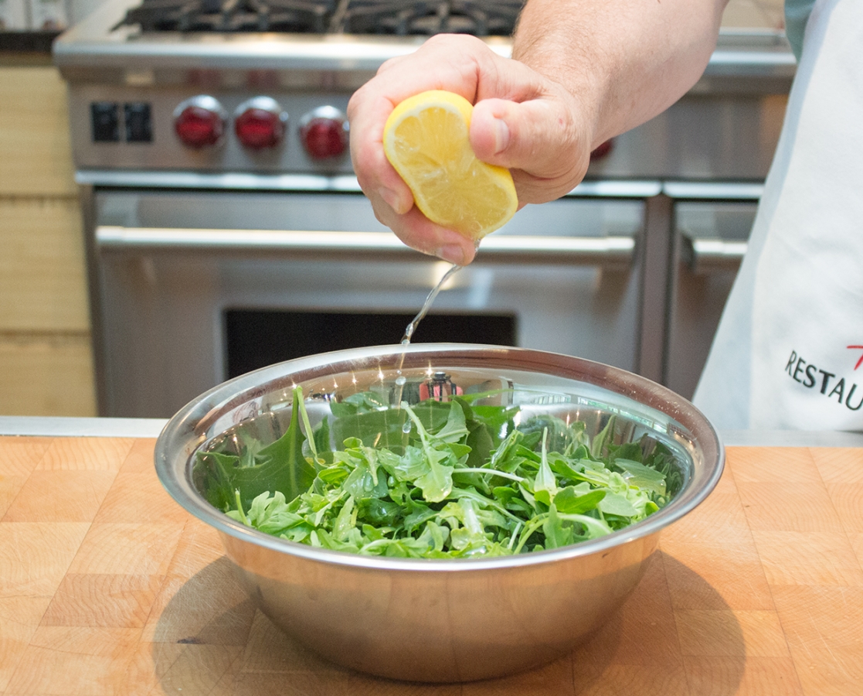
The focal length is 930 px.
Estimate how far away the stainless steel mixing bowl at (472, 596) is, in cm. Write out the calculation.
Edges: (155, 468), (723, 468)
Actual size: about 32.8 cm
Size in pixels = 723 - 155 = 568 px
Depth = focal length * actual size / size in pixels = 930 * 32.8 / 568 = 53.7 cm
